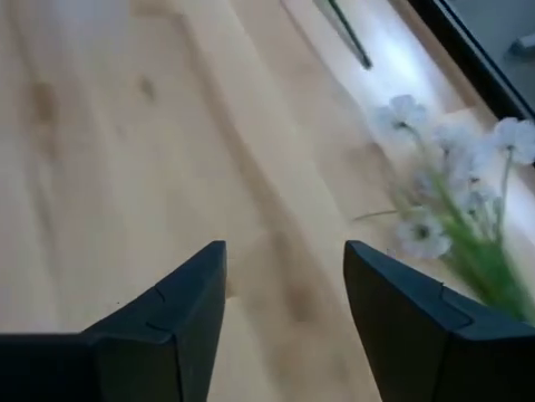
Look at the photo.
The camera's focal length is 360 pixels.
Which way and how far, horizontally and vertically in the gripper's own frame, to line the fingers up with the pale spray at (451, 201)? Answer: Right: 12.0cm, then down: 3.3cm.
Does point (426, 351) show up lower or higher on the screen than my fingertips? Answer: Lower.
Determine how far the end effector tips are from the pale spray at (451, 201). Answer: Approximately 18.3cm.
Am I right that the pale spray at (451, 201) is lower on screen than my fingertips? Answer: No.
